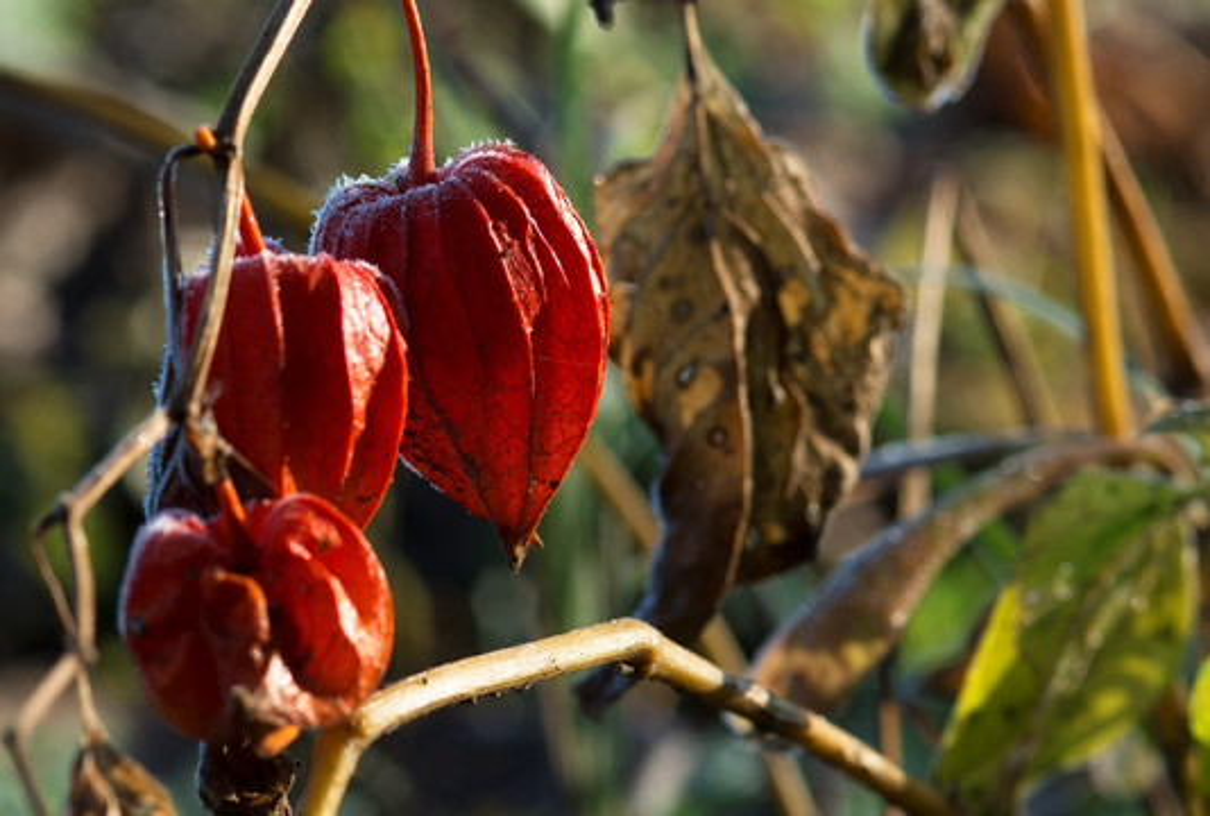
How much is the width of the hanging red fruit husk at (x=293, y=381) (centimetres)? Number only.
Answer:
2.8
Please tell me the depth of the hanging red fruit husk at (x=293, y=381) as seen from the camera. (Unit: centimetres) Number only.
Answer:
29.1
